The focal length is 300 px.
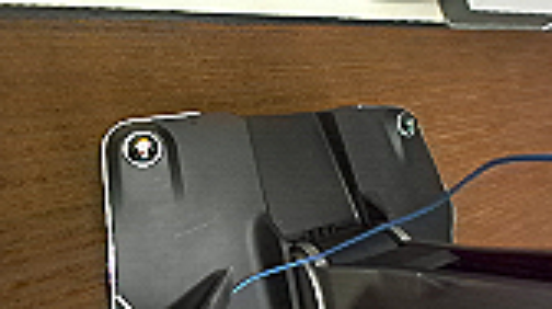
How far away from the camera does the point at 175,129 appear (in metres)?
0.475

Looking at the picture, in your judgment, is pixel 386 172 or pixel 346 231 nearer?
pixel 346 231

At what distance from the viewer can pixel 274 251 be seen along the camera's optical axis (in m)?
0.447

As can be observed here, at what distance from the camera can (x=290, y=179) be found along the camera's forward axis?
21.67 inches

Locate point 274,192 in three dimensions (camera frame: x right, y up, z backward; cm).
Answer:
(-0.2, -6.7, -52.7)

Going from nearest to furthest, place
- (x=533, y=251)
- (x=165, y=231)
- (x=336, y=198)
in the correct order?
(x=533, y=251)
(x=165, y=231)
(x=336, y=198)

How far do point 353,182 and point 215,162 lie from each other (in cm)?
26.3

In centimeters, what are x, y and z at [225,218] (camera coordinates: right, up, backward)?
(-7.6, -9.7, -45.2)

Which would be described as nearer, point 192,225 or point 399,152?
point 192,225

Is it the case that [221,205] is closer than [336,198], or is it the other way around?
[221,205]

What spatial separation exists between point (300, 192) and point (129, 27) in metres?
0.562

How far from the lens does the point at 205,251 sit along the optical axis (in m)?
0.429

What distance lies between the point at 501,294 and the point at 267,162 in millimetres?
398

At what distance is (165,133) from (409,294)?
1.269ft

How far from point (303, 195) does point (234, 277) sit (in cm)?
19.2

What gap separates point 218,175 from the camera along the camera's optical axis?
18.64 inches

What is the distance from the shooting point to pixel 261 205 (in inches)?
18.76

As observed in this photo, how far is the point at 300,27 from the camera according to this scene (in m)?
0.896

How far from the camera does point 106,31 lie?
0.658m

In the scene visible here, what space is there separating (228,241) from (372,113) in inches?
16.19

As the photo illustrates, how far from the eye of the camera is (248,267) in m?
0.434

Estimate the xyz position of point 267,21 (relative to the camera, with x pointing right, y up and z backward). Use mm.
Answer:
(-24, 406, -908)

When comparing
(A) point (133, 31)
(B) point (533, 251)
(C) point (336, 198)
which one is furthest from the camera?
(A) point (133, 31)
